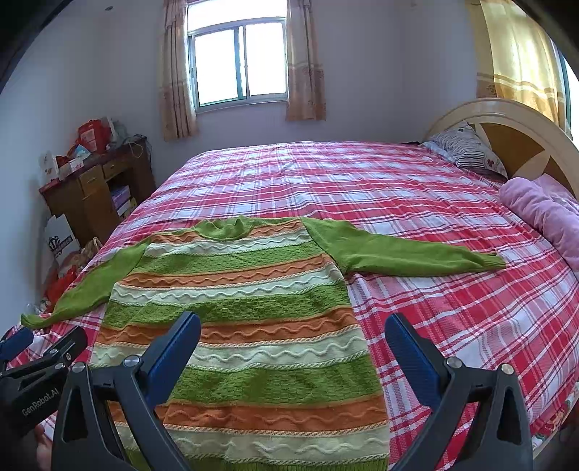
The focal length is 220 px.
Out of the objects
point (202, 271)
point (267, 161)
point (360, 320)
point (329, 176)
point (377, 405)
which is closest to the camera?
point (377, 405)

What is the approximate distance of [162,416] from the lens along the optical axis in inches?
6.84

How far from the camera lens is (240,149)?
1300 millimetres

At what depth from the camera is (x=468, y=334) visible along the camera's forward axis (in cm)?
22.8

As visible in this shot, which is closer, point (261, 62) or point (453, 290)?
point (453, 290)

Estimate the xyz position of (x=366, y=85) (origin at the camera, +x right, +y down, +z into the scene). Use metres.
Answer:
(0.769, -1.663, 1.725)

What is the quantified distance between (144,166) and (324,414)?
2.493 meters

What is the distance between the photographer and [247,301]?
30.5 centimetres

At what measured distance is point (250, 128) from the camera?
77.32 inches

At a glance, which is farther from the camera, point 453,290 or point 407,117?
point 407,117

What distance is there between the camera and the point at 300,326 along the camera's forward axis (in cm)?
28.0

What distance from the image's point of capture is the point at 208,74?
5.319 ft

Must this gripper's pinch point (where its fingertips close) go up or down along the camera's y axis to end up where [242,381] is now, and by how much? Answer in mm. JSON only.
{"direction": "down", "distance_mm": 114}

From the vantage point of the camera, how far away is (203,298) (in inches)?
12.71

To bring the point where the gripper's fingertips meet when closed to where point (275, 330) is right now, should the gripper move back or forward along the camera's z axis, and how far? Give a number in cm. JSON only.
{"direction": "forward", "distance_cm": 14.2}

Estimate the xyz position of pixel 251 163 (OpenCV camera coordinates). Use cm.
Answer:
(-17.9, -39.0, 95.8)

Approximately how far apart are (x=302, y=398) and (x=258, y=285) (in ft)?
0.616

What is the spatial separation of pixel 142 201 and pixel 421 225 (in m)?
2.354

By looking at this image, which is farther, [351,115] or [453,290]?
[351,115]

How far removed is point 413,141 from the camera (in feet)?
6.336

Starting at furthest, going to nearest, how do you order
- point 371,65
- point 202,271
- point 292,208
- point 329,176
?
point 371,65, point 329,176, point 292,208, point 202,271

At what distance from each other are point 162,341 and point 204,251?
35.6cm

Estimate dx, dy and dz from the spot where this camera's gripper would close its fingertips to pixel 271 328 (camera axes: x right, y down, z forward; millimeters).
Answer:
(-27, 68, 148)

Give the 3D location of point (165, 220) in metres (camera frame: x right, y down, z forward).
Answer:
(-0.342, -0.078, 0.537)

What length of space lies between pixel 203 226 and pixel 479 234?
696mm

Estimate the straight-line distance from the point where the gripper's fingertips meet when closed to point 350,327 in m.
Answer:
0.163

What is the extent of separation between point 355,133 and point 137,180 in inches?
89.75
